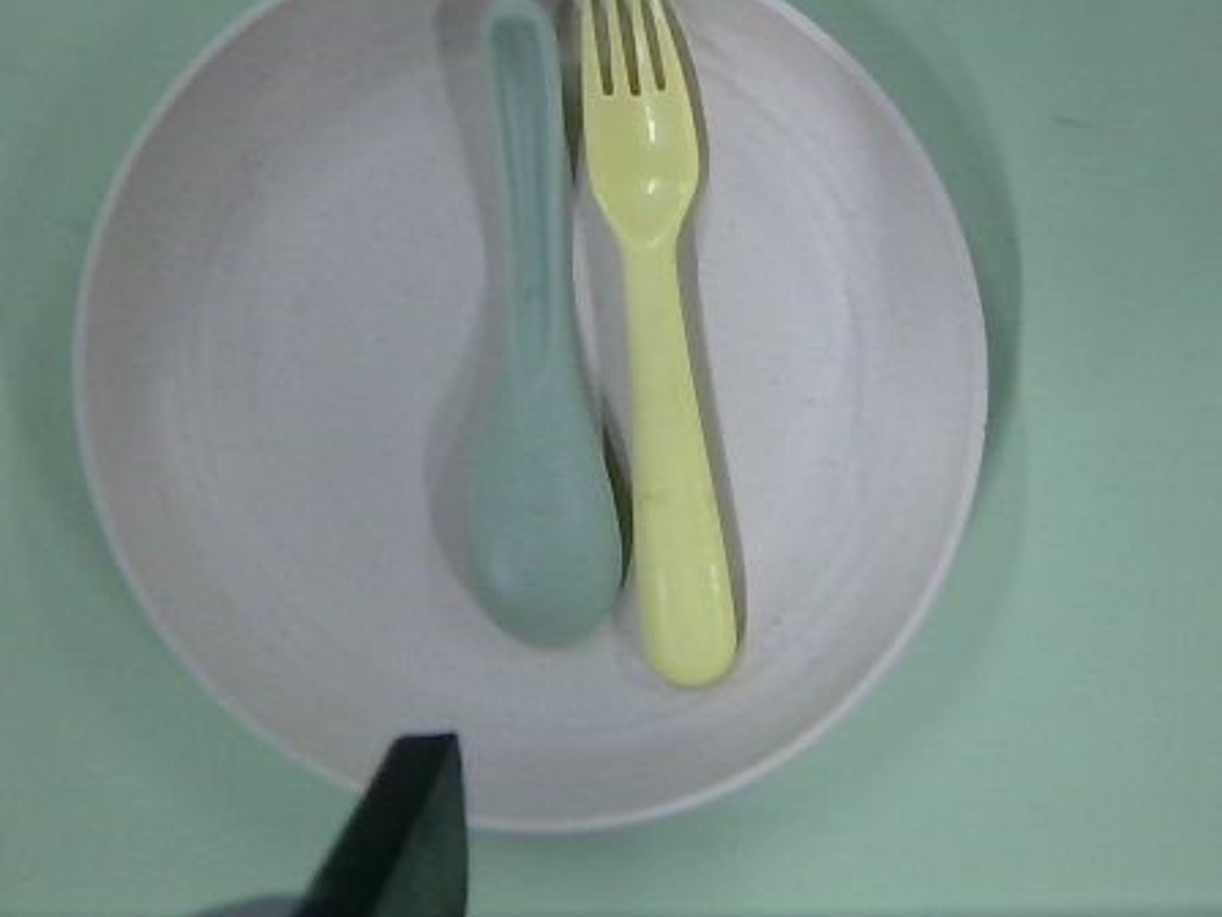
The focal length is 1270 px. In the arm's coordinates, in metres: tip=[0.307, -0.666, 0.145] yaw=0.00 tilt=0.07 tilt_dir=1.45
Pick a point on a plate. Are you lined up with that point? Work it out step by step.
Plate: at (285, 315)
Spot straight below the gripper: (799, 531)
Gap right in the image ≈ -0.118 m
Gap up in the image ≈ 0.054 m
Image right, in the arm's axes = (cos(yaw), sin(yaw)) = (cos(0.00), sin(0.00)) = (1.000, 0.000)
Image up, in the arm's axes = (-sin(yaw), cos(yaw)) = (0.000, 1.000)
Move = gap right × image right + gap up × image up = -0.118 × (1.000, 0.000) + 0.054 × (0.000, 1.000) = (-0.118, 0.054) m
Target = tip + move = (0.307, -0.666) + (-0.118, 0.054) = (0.189, -0.612) m
Distance to move = √((-0.118)² + 0.054²) = 0.130 m
Lined up (within 0.02 m)? 0.130 ≥ 0.02, so no
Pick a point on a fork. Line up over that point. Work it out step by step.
Fork: at (642, 140)
Spot straight below the gripper: (799, 531)
Gap right in the image ≈ -0.033 m
Gap up in the image ≈ 0.092 m
Image right, in the arm's axes = (cos(yaw), sin(yaw)) = (cos(0.00), sin(0.00)) = (1.000, 0.000)
Image up, in the arm's axes = (-sin(yaw), cos(yaw)) = (0.000, 1.000)
Move = gap right × image right + gap up × image up = -0.033 × (1.000, 0.000) + 0.092 × (0.000, 1.000) = (-0.033, 0.092) m
Target = tip + move = (0.307, -0.666) + (-0.033, 0.092) = (0.274, -0.574) m
Distance to move = √((-0.033)² + 0.092²) = 0.098 m
Lined up already (within 0.02 m)? 0.098 ≥ 0.02, so no
